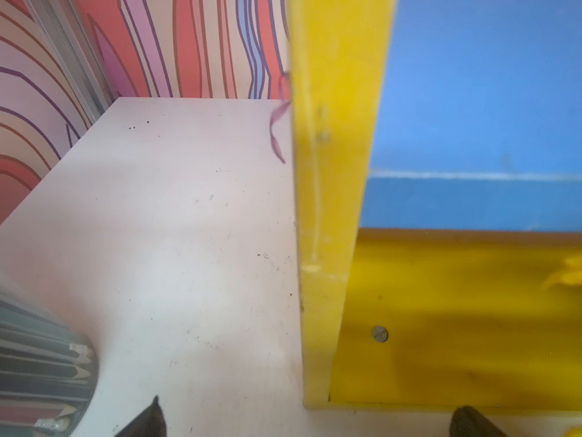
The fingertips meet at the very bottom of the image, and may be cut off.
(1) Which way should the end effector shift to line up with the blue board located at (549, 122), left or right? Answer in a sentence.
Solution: Aligning the TCP with the blue board located at (549, 122) requires a shift to the right.
